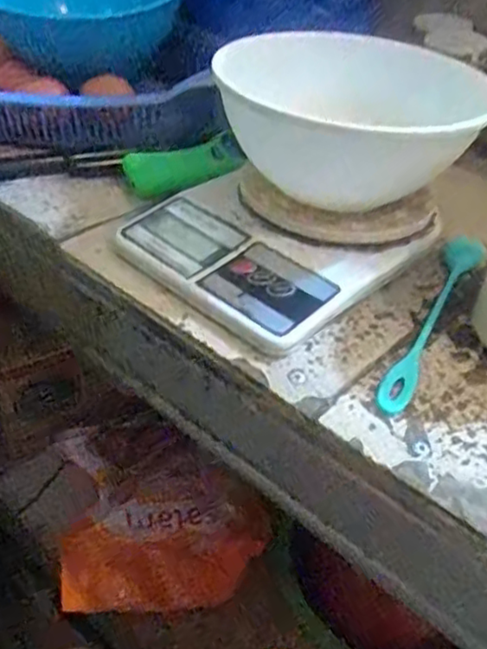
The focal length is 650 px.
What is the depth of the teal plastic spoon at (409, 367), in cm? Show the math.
Edge pixels: (471, 239), (380, 412)
Actual size across the view ≈ 11.7 cm
Size in the image = √((471 − 380)² + (412 − 239)²) = 195 px
Depth = focal length × actual size / size in the image = 650 × 11.7 / 195 = 39.0 cm
